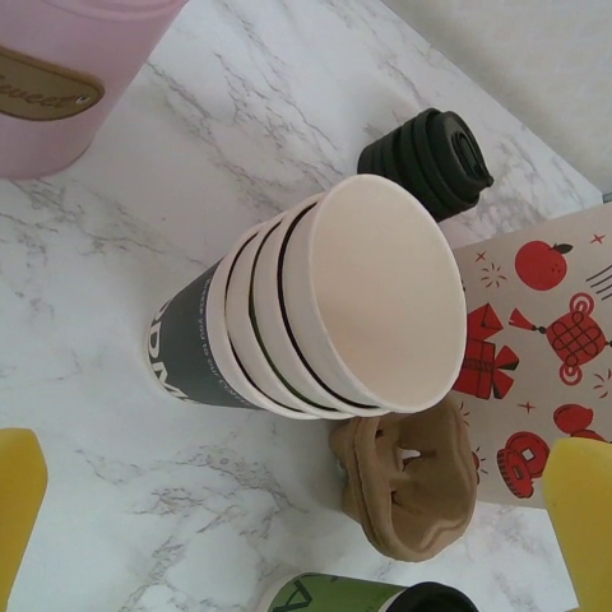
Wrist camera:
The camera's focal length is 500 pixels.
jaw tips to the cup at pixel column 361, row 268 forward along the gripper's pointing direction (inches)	5.5
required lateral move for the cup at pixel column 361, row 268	right
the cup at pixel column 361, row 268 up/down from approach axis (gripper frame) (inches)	down 1.0
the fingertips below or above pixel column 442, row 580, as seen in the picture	above
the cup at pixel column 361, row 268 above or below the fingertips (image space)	above
